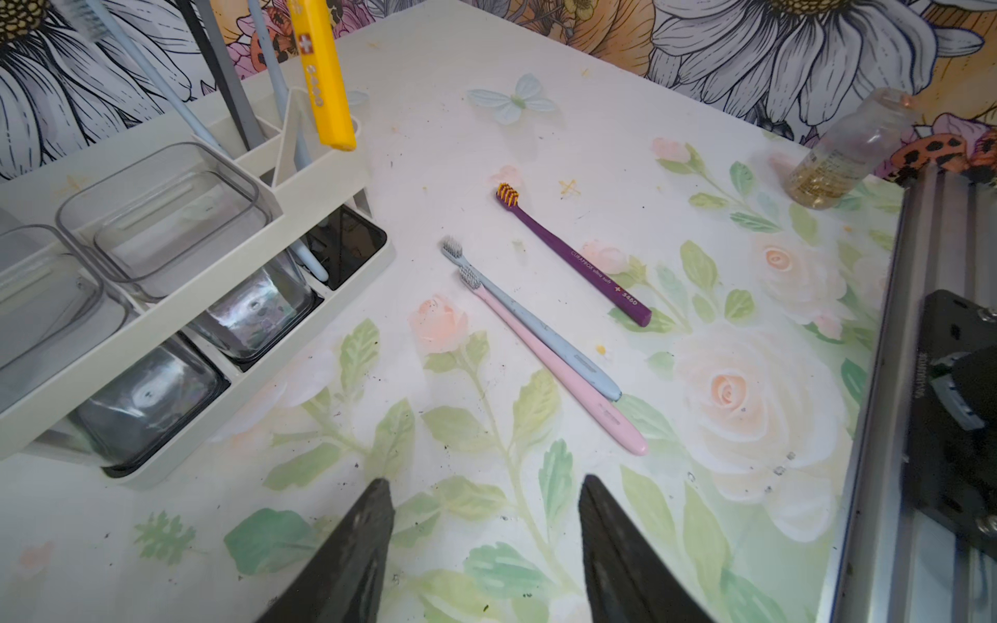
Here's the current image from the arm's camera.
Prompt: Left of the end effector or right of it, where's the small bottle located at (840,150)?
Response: right

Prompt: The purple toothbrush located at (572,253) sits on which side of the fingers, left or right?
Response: right

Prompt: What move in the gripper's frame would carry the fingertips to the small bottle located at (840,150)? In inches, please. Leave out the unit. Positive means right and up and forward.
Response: (13.0, 2.3, 11.3)

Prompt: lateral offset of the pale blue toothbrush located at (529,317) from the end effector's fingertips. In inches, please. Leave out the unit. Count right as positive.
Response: 1.3

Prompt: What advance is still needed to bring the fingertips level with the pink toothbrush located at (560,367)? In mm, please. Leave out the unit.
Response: 149

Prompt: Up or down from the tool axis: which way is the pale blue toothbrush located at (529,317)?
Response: down

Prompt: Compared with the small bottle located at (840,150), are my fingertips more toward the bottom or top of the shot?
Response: bottom

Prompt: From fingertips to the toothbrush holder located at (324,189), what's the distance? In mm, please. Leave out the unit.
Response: 189

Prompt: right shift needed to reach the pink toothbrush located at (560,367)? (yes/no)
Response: yes

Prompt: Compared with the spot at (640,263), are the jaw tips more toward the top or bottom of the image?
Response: bottom

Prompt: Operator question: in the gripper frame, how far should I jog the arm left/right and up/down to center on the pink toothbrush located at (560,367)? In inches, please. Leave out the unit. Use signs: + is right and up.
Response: (2.1, -2.8)

